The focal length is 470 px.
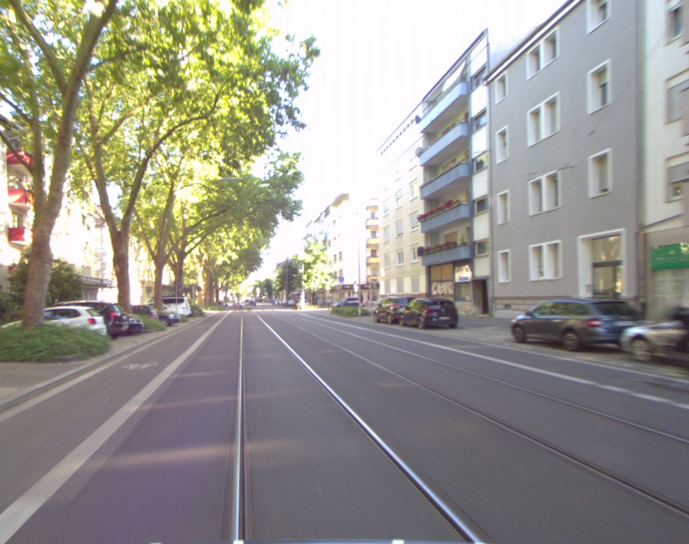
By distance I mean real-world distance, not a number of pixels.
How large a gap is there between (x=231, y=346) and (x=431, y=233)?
91.6 ft

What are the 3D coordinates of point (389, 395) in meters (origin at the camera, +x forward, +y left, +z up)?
(7.99, -0.66, -2.04)

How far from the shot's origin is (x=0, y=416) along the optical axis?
6.37 metres

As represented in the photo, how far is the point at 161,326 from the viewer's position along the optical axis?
2363 centimetres

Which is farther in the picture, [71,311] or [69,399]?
[71,311]

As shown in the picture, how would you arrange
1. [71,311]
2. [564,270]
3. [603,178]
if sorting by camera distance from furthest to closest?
[564,270], [603,178], [71,311]

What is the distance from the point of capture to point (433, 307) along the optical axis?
24.5 metres

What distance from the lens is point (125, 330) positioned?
18216 mm

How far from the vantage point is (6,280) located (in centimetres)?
2935

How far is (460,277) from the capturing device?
35.5m

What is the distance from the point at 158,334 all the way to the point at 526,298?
19454 millimetres

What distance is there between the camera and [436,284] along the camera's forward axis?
3973 centimetres

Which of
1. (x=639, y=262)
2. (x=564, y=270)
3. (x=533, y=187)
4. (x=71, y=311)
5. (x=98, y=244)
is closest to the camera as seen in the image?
(x=71, y=311)

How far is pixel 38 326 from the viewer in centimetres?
1242

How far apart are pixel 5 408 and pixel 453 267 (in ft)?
108

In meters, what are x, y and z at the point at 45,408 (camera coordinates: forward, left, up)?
(6.83, 4.95, -2.26)

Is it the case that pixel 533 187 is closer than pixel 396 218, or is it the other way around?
pixel 533 187

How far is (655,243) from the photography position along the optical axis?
20.4 metres

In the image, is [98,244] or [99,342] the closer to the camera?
[99,342]

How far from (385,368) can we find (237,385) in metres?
3.74

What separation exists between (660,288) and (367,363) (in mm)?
13768

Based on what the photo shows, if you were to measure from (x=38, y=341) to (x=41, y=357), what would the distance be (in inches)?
41.4

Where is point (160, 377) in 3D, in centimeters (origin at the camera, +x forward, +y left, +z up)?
(958, 404, -231)
